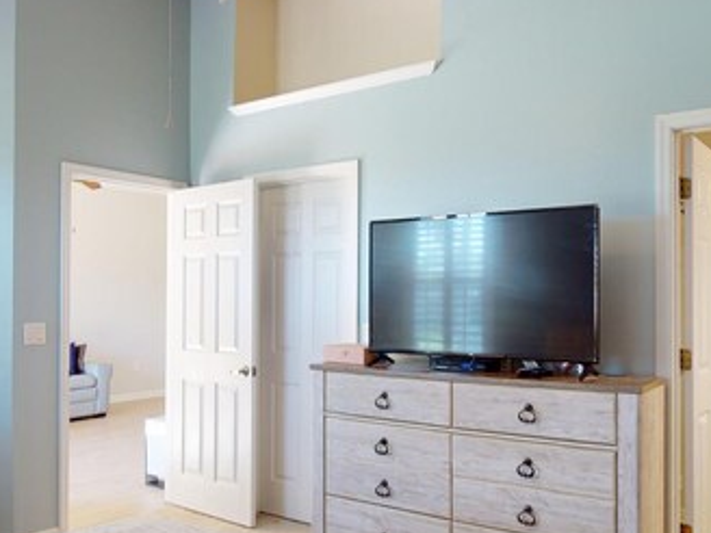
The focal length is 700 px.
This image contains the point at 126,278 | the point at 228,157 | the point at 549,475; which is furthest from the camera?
the point at 126,278

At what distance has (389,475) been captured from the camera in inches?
119

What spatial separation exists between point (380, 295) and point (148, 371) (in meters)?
6.55

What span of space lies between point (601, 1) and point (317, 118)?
162 cm

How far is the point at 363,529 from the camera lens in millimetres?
3104

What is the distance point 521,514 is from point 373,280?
124 centimetres

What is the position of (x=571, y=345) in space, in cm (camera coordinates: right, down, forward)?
(84, 31, 273)

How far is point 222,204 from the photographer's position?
166 inches

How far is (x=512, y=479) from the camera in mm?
2697

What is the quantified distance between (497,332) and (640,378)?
1.97 ft

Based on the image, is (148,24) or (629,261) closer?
(629,261)

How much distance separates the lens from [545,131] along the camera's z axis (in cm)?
318

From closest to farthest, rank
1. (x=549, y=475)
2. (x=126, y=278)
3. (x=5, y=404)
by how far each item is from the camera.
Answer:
(x=549, y=475) < (x=5, y=404) < (x=126, y=278)

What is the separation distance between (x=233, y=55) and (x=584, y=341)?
2.94 meters

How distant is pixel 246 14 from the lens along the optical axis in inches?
181

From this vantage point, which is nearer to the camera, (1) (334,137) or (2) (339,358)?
(2) (339,358)

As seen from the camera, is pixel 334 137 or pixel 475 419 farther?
pixel 334 137

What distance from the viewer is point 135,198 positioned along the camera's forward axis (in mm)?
9057

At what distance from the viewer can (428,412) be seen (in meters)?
2.92

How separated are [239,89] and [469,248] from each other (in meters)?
2.19

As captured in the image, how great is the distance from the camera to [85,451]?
5956 millimetres

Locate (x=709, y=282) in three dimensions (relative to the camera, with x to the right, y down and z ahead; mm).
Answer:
(1603, 76, 3166)

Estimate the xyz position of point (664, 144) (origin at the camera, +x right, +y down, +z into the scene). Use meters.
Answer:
(1.26, -0.50, 2.88)
